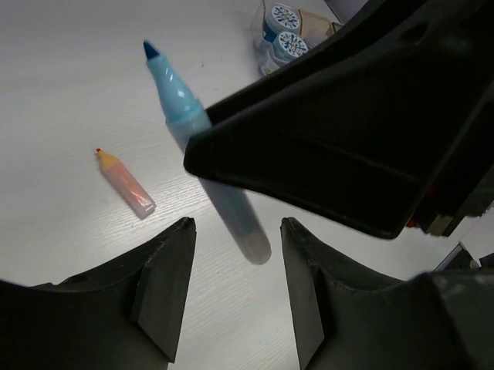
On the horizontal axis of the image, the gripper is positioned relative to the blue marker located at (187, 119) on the right.
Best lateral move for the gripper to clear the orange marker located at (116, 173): right.
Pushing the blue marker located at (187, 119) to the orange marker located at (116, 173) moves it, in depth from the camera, farther
